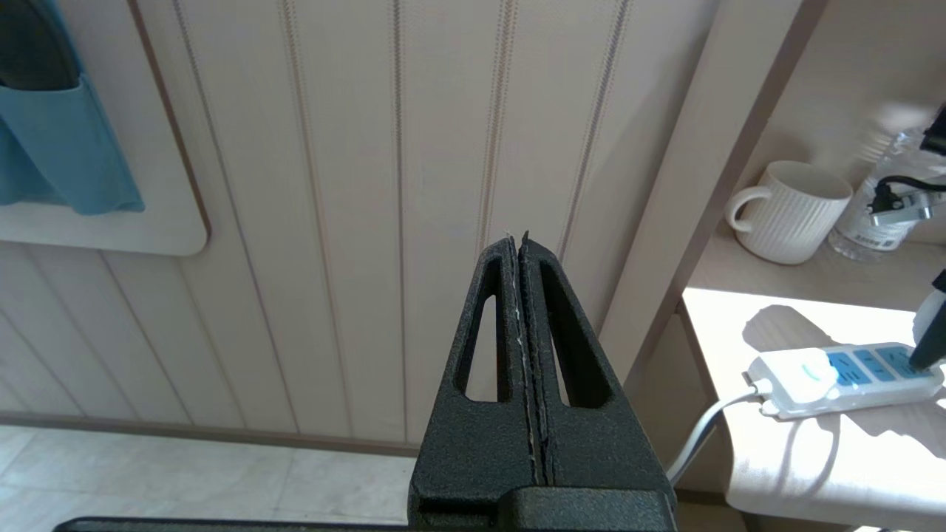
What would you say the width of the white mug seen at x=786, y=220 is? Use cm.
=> 9.5 cm.
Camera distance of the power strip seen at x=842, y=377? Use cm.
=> 39.9 cm.
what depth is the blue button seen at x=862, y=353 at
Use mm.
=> 422 mm.
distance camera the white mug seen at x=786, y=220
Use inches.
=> 20.6 in.
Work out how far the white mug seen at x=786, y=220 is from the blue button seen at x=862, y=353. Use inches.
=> 6.4 in.
